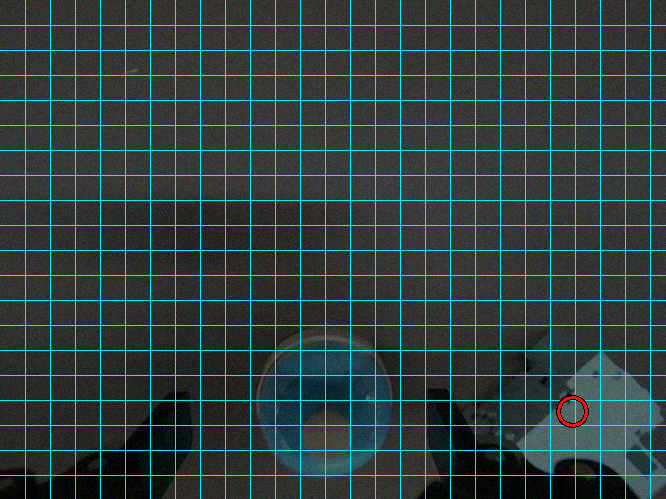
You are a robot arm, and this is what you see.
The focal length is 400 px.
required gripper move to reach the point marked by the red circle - right: 111mm / down: 8mm / forward: 2mm
